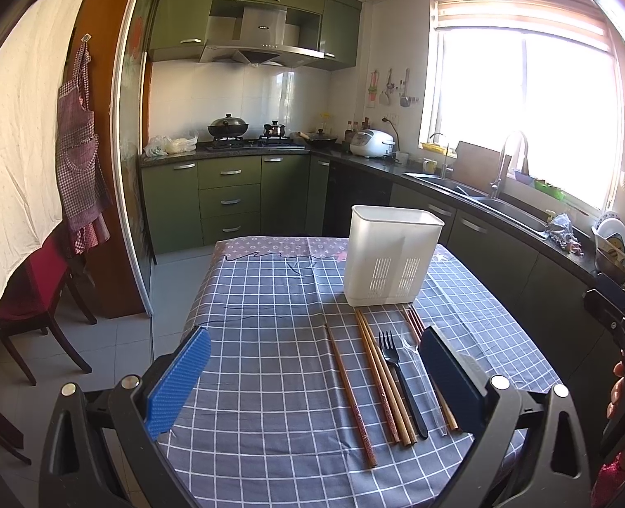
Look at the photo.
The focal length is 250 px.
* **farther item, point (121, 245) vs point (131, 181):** Point (131, 181).
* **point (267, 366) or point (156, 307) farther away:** Point (156, 307).
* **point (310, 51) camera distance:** 60.0 inches.
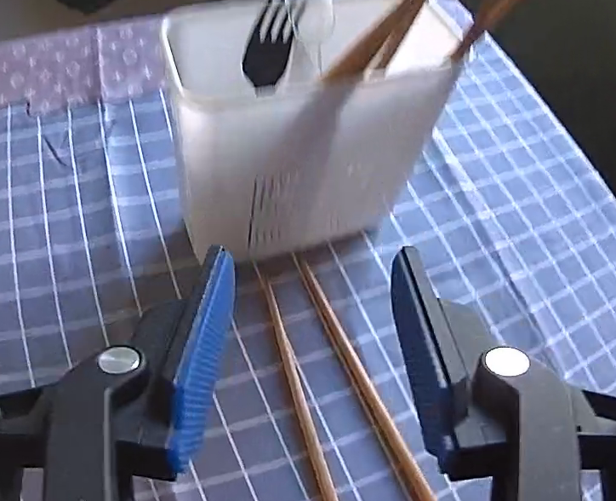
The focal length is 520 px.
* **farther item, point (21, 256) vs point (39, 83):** Point (39, 83).
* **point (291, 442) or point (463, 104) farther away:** Point (463, 104).
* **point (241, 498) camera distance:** 10.5 inches.
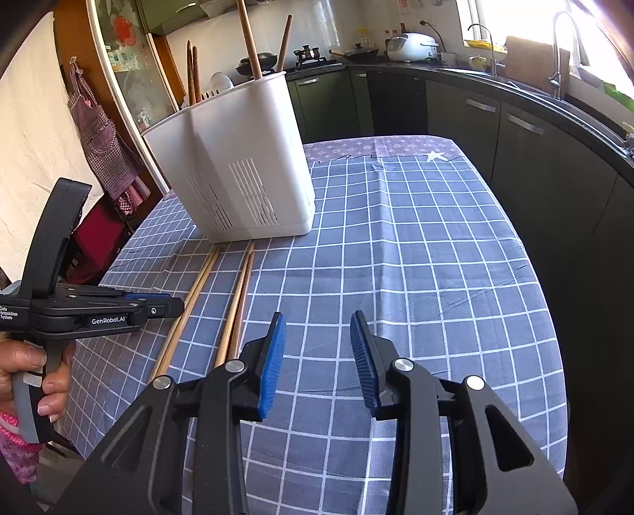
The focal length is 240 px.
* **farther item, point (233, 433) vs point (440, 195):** Point (440, 195).
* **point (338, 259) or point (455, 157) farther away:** Point (455, 157).
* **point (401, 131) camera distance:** 44.1 inches.
